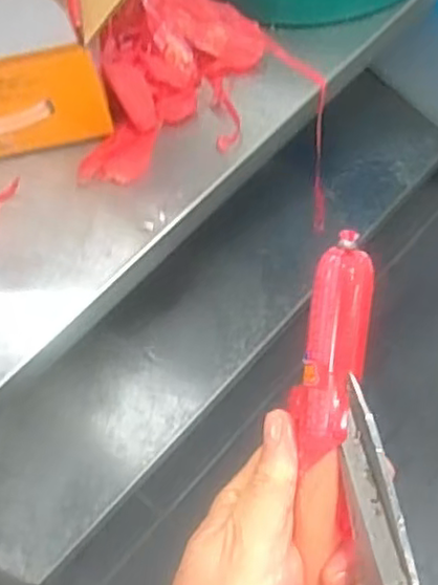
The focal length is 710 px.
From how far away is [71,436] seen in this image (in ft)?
3.924

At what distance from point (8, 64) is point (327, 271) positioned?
517mm

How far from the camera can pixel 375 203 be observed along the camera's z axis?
1485mm

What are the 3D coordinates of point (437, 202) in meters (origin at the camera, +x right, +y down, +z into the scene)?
(0.500, -0.197, 1.636)

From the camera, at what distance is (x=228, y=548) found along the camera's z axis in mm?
263

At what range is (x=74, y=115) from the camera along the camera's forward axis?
74.6cm

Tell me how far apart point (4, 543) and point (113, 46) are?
2.593 feet

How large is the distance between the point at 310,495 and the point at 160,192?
51.4cm

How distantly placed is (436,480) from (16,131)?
3.209 ft

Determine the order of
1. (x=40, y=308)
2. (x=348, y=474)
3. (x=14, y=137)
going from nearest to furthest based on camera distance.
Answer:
(x=348, y=474) < (x=40, y=308) < (x=14, y=137)

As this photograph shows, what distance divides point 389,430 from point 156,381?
0.483m

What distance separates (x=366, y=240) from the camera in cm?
153.1

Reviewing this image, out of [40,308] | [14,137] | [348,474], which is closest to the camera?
[348,474]

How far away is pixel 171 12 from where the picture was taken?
80.7 centimetres

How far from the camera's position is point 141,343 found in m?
1.287

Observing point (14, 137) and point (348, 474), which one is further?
point (14, 137)

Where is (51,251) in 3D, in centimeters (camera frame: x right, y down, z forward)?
(-16.2, -3.7, 70.8)

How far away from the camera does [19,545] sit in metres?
1.131

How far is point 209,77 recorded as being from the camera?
798 millimetres

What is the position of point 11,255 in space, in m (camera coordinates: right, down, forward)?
(-0.202, -0.033, 0.707)

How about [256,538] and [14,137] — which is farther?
[14,137]

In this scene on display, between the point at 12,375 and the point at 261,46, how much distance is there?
0.462 meters
